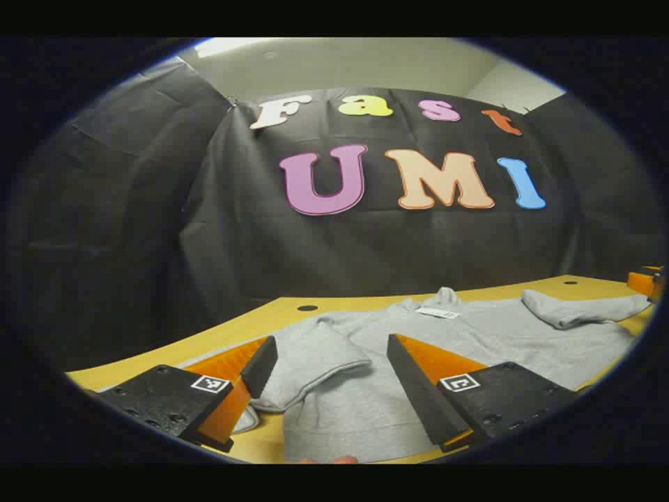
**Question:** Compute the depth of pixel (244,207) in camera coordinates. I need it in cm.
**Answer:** ~72cm.

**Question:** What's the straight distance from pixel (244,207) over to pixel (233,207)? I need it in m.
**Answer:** ~0.06m.

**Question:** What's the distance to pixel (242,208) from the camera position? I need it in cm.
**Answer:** ~72cm.

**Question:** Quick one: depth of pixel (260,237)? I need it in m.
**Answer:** ~0.71m.

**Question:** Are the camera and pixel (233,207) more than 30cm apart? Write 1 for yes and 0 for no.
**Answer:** 1

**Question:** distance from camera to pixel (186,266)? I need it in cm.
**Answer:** ~69cm.

